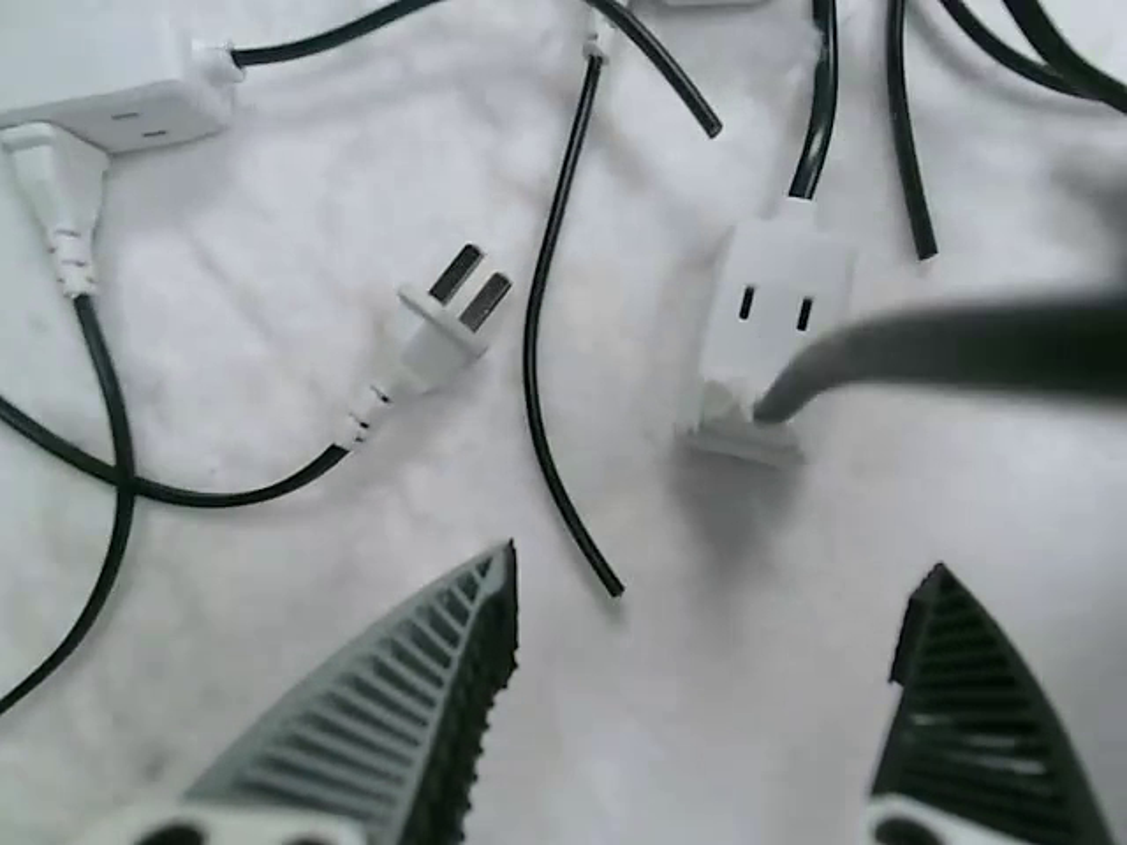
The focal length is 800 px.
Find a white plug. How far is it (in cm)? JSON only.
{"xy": [784, 286], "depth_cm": 16.0}
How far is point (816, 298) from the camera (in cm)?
15.9
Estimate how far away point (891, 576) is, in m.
0.167
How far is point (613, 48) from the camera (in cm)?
16.5
